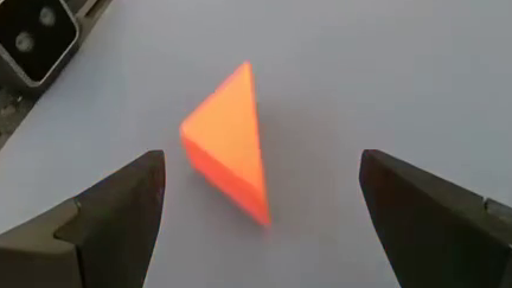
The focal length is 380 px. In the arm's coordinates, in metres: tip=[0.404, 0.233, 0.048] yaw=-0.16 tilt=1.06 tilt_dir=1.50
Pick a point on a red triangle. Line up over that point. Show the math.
Red triangle: at (228, 142)
Spot straight below the gripper: (269, 207)
Error right in the image ≈ -0.013 m
Error up in the image ≈ 0.019 m
Image right, in the arm's axes = (cos(yaw), sin(yaw)) = (cos(-0.16), sin(-0.16)) = (0.987, -0.159)
Image up, in the arm's axes = (-sin(yaw), cos(yaw)) = (0.159, 0.987)
Move = error right × image right + error up × image up = -0.013 × (0.987, -0.159) + 0.019 × (0.159, 0.987) = (-0.010, 0.021) m
Target = tip + move = (0.404, 0.233) + (-0.010, 0.021) = (0.394, 0.254) m
Distance to move = √((-0.010)² + 0.021²) = 0.023 m
Already lined up (within 0.02 m)? 0.023 ≥ 0.02, so no
